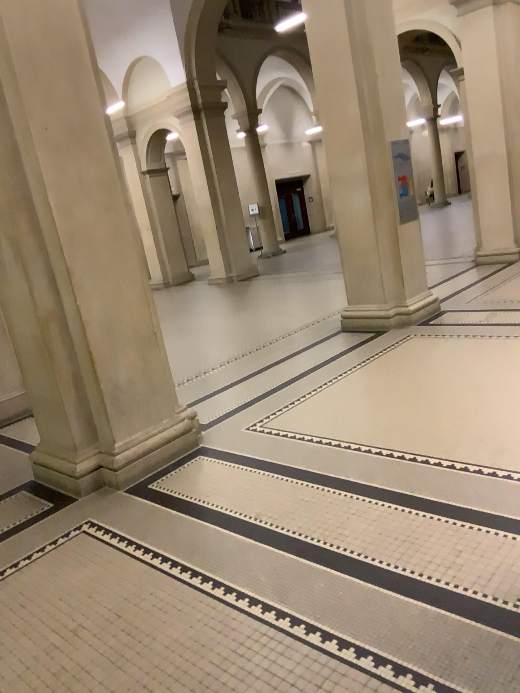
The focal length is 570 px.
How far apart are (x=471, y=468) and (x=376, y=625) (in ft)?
4.32

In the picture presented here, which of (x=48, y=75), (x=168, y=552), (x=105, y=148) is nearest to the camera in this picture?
(x=168, y=552)

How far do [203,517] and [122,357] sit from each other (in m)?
1.32

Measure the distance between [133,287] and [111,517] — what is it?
1584mm

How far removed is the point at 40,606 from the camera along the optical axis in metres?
2.75

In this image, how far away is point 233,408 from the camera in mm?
4824

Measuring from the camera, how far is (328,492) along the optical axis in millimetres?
3297

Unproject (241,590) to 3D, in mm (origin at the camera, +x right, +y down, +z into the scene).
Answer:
(-80, 1135, 2592)

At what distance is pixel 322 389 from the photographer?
4.94 m

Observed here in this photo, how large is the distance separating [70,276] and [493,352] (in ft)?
11.5

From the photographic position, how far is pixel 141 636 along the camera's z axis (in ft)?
7.97

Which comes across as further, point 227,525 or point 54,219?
point 54,219

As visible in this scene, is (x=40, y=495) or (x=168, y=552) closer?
(x=168, y=552)

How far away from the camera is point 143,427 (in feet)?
13.6

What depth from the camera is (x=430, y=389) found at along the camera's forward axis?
4480mm

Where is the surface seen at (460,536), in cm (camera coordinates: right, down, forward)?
(94, 92, 266)

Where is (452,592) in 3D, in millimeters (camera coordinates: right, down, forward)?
(781, 1025, 2316)

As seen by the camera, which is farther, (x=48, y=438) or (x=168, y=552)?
(x=48, y=438)

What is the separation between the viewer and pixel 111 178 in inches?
154

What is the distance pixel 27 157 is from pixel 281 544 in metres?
2.77

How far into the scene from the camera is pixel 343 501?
10.4ft

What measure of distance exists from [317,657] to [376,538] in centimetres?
76

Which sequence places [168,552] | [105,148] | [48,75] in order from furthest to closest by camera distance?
[105,148] → [48,75] → [168,552]
